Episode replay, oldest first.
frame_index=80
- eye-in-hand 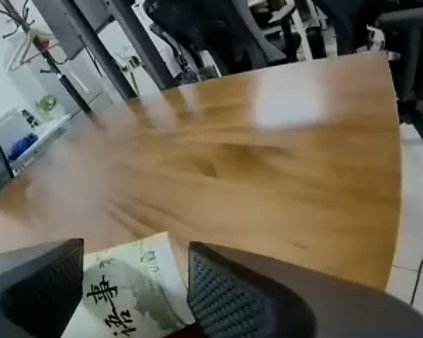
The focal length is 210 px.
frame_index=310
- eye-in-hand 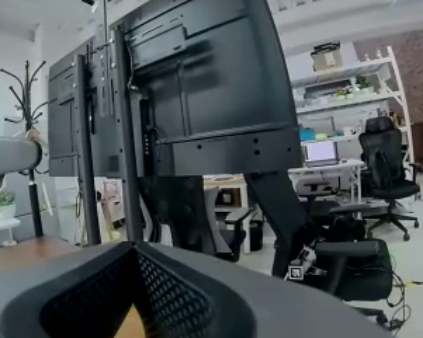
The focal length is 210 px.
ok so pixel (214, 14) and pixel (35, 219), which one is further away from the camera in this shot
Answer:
pixel (35, 219)
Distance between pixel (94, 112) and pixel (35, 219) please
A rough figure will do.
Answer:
0.76 m
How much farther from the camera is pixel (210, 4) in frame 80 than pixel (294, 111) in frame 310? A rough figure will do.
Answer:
0.24 m
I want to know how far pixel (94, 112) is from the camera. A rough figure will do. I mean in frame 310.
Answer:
0.72 m
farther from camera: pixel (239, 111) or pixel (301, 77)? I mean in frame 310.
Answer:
pixel (301, 77)
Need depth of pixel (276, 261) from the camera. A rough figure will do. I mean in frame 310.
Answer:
1.07 m
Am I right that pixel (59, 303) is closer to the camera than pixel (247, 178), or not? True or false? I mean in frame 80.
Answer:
true
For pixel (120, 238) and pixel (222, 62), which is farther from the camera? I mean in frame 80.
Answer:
pixel (222, 62)
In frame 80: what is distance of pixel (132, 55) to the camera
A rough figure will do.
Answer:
1.49 m
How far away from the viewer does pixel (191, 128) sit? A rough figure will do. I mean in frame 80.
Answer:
0.30 m
